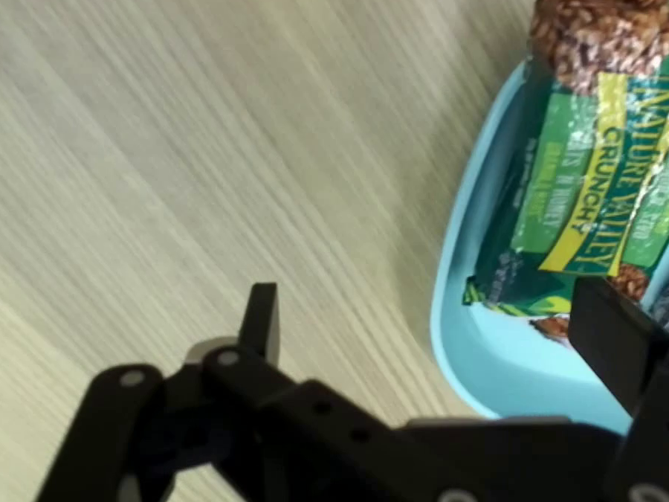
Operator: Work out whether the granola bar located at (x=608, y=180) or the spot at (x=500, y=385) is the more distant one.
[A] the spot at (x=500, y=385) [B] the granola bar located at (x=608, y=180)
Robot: [A] the spot at (x=500, y=385)
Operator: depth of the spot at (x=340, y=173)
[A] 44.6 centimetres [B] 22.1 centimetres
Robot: [B] 22.1 centimetres
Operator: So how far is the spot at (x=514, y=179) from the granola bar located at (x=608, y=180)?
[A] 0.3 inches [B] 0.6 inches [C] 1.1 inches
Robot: [C] 1.1 inches
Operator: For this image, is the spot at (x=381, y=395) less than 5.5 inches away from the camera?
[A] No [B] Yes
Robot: [A] No
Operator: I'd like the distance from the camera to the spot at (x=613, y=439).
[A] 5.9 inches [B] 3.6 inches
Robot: [B] 3.6 inches
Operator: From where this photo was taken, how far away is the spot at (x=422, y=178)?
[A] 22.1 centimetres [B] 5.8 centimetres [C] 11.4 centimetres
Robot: [A] 22.1 centimetres
